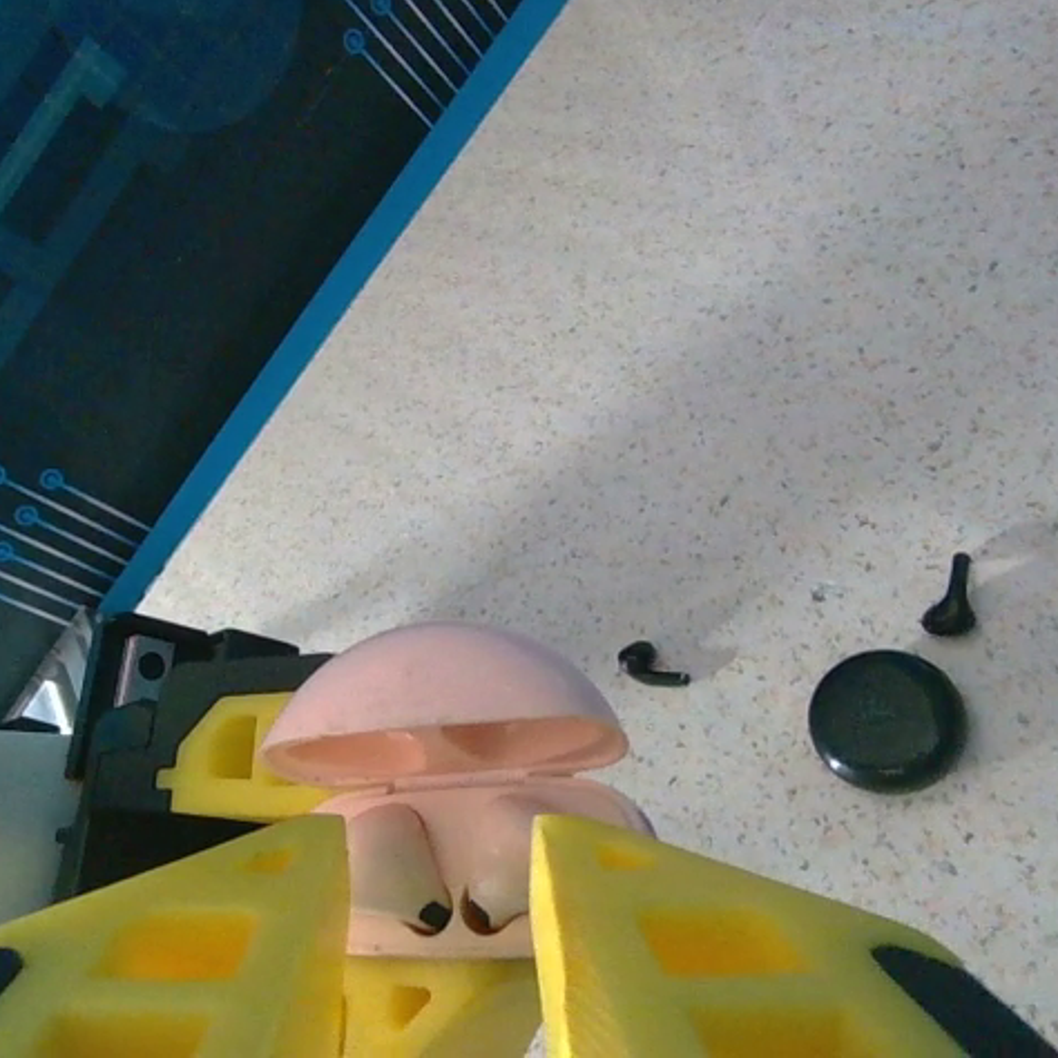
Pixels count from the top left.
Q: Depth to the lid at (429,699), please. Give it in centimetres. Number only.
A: 10.3
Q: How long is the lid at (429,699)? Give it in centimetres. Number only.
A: 4.0
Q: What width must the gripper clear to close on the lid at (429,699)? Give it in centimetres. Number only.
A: 2.0
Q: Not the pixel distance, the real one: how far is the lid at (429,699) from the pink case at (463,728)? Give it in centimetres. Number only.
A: 0.7
